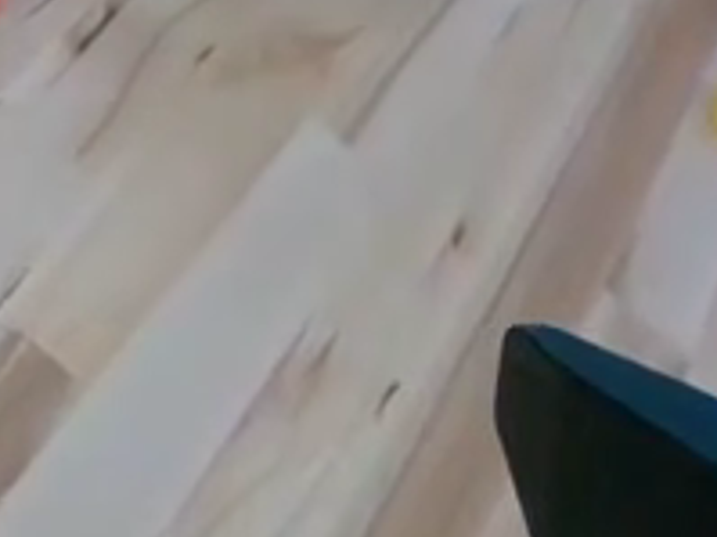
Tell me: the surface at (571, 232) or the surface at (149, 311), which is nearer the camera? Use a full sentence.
Of the surface at (571, 232) and the surface at (149, 311), the shallower in depth is the surface at (149, 311).
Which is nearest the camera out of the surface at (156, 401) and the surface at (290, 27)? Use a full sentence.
Between the surface at (156, 401) and the surface at (290, 27), the one more in the foreground is the surface at (156, 401).
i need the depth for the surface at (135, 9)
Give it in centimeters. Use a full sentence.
The estimated depth of the surface at (135, 9) from the camera is 42.9 cm.
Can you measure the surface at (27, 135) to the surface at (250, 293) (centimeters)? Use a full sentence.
A straight line from the surface at (27, 135) to the surface at (250, 293) would be 9.3 cm long.
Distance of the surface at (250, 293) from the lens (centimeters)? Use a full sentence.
The surface at (250, 293) lies at roughly 40.3 cm from the camera.
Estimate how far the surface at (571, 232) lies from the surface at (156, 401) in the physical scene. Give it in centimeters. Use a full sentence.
As the crow flies, the surface at (156, 401) to the surface at (571, 232) is 20.0 cm.
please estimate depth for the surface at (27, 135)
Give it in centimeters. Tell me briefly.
The camera depth at the surface at (27, 135) is 38.3 cm.
